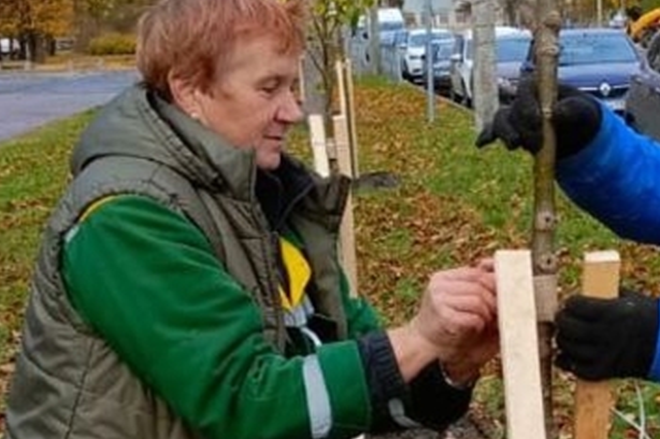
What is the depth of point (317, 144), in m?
7.744
